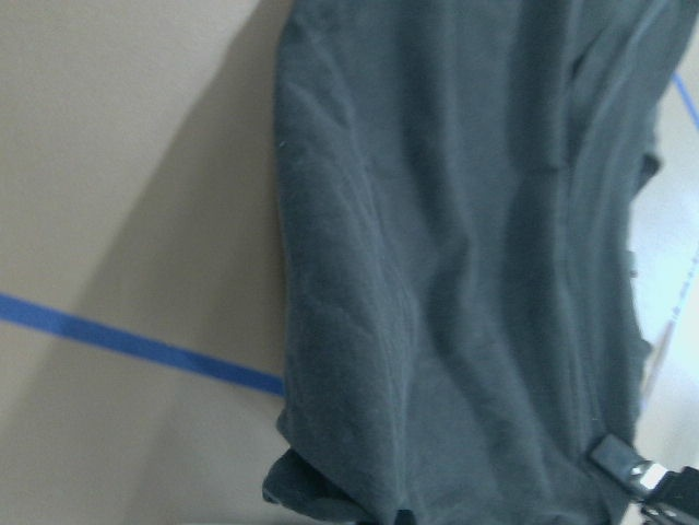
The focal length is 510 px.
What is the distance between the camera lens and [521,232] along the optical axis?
0.35 metres

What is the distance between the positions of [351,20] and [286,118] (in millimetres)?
62

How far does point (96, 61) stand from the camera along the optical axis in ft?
0.64

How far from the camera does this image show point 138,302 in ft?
0.72

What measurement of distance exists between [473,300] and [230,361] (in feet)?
0.53

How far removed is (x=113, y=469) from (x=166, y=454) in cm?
2.4

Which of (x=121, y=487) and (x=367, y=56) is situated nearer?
(x=121, y=487)

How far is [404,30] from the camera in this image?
268 millimetres

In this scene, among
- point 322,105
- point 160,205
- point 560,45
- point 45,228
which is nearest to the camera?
point 45,228

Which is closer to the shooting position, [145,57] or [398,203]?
[145,57]

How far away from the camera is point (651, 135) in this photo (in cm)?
45.4

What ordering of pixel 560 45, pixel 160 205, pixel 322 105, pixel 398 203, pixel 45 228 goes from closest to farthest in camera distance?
1. pixel 45 228
2. pixel 160 205
3. pixel 322 105
4. pixel 398 203
5. pixel 560 45

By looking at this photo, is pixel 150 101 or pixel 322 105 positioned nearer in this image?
pixel 150 101

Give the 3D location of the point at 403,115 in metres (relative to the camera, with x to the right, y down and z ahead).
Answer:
(0.030, -0.084, 0.284)

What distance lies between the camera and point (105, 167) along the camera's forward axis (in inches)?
8.04

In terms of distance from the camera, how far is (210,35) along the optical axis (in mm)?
219

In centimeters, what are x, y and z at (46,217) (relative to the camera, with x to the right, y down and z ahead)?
(-11.7, -1.9, 19.5)

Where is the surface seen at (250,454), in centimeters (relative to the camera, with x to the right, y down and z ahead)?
(-5.2, 10.0, 26.8)

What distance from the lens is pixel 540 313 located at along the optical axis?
0.36m

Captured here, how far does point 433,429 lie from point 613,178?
25.9 centimetres

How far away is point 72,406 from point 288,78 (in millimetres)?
173

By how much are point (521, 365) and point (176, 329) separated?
0.25 m

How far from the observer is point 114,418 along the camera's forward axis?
22.3 cm
